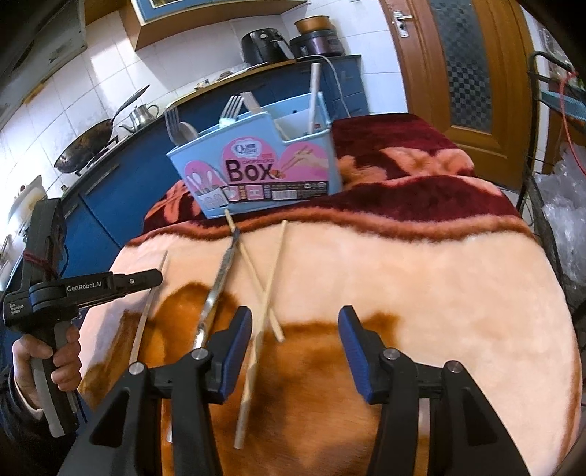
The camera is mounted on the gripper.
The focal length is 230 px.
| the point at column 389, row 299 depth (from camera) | 133 millimeters |
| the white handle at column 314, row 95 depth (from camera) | 198 millimeters |
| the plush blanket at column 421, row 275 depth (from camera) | 135 millimeters |
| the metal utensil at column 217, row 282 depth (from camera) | 190 millimeters |
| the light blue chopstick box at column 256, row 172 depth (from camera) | 224 millimeters |
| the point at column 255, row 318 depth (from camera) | 157 millimeters |
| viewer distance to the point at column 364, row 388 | 67 millimeters |
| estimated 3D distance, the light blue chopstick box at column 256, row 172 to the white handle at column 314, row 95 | 109 millimeters |
